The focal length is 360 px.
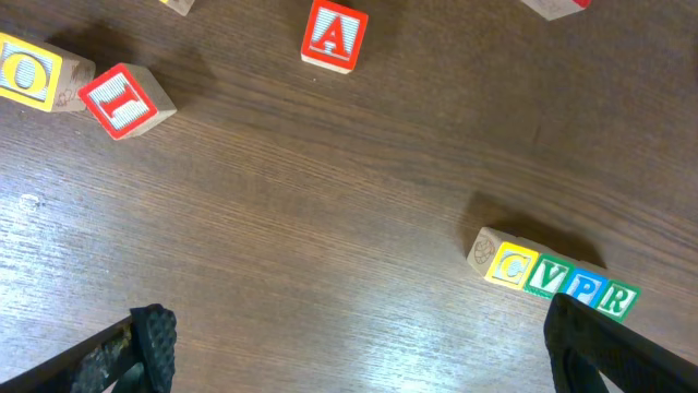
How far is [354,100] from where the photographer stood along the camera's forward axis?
22.9 centimetres

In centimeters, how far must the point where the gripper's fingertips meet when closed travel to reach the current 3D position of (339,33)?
15.3

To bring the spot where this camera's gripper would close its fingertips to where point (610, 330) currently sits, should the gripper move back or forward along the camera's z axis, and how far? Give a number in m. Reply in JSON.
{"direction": "back", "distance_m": 0.028}

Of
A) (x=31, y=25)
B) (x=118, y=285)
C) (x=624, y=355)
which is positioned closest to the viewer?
(x=624, y=355)

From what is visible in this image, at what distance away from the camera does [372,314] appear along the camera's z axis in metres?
0.27

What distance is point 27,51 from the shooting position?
6.92 inches

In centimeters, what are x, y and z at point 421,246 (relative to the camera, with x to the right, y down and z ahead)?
(5.3, 3.6, 26.1)

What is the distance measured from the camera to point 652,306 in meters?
0.30

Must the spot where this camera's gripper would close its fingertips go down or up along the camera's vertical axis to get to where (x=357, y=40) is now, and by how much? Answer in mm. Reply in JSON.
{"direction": "up", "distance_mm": 118}

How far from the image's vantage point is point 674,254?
0.29m

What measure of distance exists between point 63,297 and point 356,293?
203 mm

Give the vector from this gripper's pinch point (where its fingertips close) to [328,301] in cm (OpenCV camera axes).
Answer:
(-1.4, 4.4, 17.0)

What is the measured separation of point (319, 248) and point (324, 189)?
1.71 inches

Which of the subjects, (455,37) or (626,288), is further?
(626,288)

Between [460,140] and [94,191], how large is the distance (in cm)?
24.4

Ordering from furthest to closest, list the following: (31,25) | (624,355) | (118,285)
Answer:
(118,285) > (31,25) > (624,355)

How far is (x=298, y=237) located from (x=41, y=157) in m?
0.17

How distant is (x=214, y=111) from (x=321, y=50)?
80mm

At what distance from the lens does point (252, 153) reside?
231mm

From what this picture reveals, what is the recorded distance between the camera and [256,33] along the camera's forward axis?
212mm

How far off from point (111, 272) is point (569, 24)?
0.35 metres

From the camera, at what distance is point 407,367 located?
0.946 feet

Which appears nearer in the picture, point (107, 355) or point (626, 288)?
point (107, 355)

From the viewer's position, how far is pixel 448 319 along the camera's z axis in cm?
28.0

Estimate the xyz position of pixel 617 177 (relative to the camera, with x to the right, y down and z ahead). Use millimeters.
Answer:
(202, -15, 264)

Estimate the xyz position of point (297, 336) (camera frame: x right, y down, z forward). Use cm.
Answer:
(-4.0, 10.6, 27.0)

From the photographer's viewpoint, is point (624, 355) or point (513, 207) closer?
point (624, 355)
